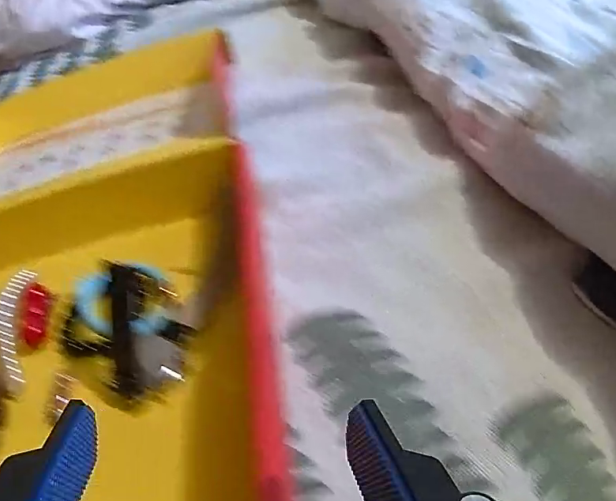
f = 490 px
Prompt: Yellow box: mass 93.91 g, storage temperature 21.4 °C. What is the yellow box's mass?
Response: The yellow box's mass is 93.91 g.

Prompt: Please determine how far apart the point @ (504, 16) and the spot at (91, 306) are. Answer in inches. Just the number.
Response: 15.6

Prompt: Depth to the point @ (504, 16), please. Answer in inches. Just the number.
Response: 14.5

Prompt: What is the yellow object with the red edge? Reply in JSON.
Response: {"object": "box"}

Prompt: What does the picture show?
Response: A blurry view of a yellow box with a red edge, holding small items, on a pale cloth with grey-green leaf-like patterns, with two gripper fingers at the bottom.

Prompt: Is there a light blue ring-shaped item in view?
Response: Yes, there is a light blue ring-shaped item among the small things.

